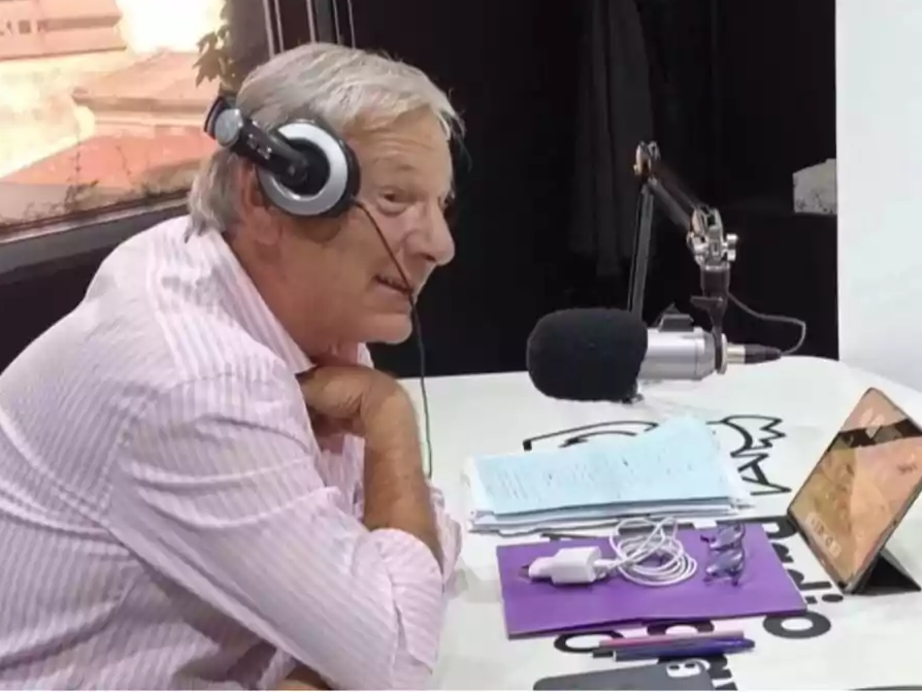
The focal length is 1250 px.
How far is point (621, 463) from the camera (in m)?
1.54
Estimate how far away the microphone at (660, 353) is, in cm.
167.0
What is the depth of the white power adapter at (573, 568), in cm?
126.7
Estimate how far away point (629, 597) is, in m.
1.21
